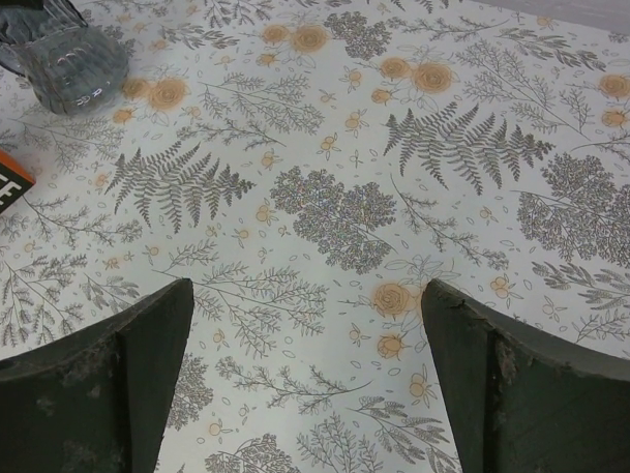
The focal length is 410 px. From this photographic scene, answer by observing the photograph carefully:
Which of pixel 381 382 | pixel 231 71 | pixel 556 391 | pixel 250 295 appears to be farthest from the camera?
pixel 231 71

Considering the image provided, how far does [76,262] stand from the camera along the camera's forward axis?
38.9 cm

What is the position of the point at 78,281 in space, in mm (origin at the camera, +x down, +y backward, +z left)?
(42, -381, 226)

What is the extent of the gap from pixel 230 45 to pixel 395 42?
0.622ft

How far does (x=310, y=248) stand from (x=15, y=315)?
11.29 inches

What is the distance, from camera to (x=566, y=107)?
0.39 meters

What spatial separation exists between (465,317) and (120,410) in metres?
0.09

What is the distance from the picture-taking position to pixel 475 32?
43.9 centimetres

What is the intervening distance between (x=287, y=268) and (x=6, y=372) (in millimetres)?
295

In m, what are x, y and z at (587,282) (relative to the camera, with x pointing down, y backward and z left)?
(0.038, -0.332, -0.224)

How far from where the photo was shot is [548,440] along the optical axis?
72 millimetres

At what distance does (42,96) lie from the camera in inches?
17.28

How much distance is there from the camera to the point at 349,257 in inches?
14.24

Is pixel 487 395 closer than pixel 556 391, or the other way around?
pixel 556 391

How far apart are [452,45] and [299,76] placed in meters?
0.17

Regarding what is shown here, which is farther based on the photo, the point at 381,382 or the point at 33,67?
the point at 33,67

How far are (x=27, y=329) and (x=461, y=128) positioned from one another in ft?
1.49

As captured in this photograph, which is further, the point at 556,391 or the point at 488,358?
the point at 488,358

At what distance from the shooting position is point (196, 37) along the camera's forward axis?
1.583 feet

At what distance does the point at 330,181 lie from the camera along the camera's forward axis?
39.1cm

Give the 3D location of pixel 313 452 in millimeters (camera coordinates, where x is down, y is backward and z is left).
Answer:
(166, -307, 1)

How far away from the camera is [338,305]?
0.35m

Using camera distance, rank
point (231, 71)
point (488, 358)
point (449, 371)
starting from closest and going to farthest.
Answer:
1. point (488, 358)
2. point (449, 371)
3. point (231, 71)
